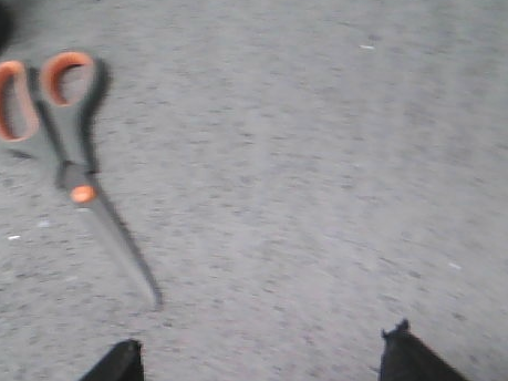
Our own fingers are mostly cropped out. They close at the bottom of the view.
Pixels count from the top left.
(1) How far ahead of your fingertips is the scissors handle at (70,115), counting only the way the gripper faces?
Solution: roughly 0.231 m
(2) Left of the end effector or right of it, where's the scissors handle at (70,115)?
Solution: left
